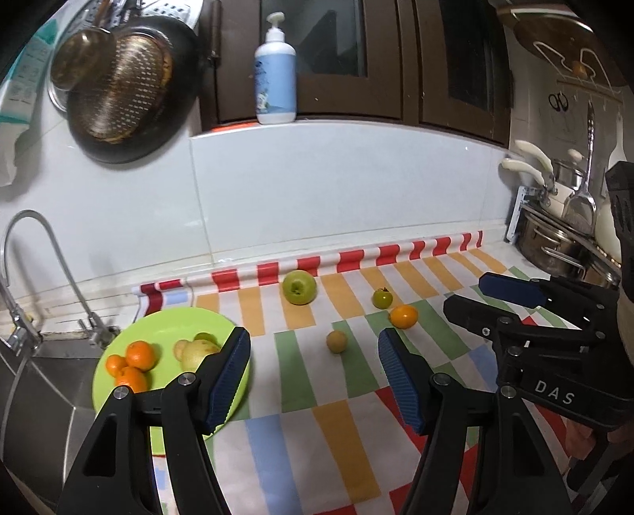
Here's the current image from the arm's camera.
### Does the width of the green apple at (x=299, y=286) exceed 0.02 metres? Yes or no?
Yes

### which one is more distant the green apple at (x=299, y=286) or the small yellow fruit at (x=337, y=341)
The green apple

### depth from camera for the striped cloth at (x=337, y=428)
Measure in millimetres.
197 millimetres

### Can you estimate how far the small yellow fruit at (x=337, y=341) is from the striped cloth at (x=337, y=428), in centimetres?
10.2 centimetres

